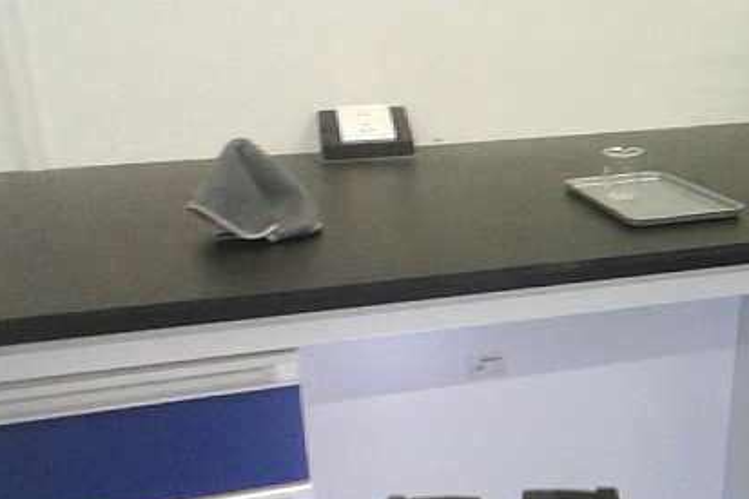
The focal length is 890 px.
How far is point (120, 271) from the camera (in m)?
0.890
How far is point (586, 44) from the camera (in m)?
1.571
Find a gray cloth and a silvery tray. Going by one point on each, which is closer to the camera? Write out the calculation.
Gray cloth: at (249, 196), depth ≈ 98.0 cm
Silvery tray: at (648, 196), depth ≈ 111.4 cm
Comparison: 98.0 < 111.4
Closer: gray cloth
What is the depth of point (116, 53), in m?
1.388
